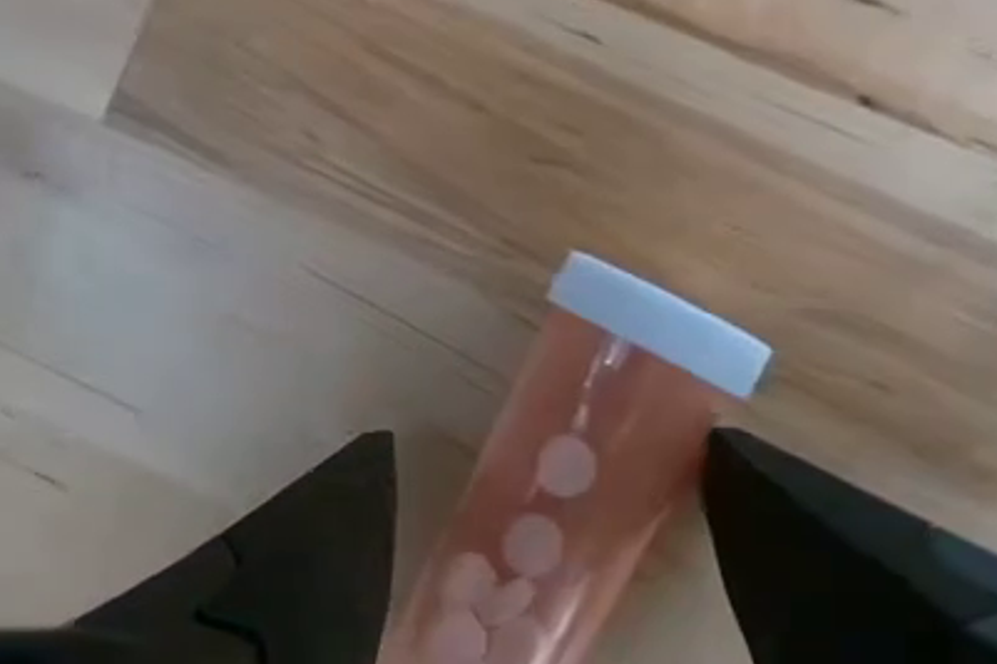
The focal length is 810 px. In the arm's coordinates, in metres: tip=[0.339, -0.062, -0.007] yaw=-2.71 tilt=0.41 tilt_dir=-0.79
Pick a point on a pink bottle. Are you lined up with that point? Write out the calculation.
Pink bottle: at (553, 493)
Going straight down, the gripper lands at: (566, 458)
Gap right in the picture ≈ -0.001 m
Gap up in the picture ≈ -0.005 m
Picture right, in the arm's axes = (cos(yaw), sin(yaw)) = (cos(-2.71), sin(-2.71)) = (-0.908, -0.418)
Picture up, in the arm's axes = (-sin(yaw), cos(yaw)) = (0.418, -0.908)
Move = gap right × picture right + gap up × picture up = -0.001 × (-0.908, -0.418) + (-0.005) × (0.418, -0.908) = (-0.001, 0.005) m
Target = tip + move = (0.339, -0.062) + (-0.001, 0.005) = (0.338, -0.057) m
Length of the move = √((-0.001)² + 0.005²) = 0.005 m
Lined up (within 0.02 m)? 0.005 < 0.02, so yes
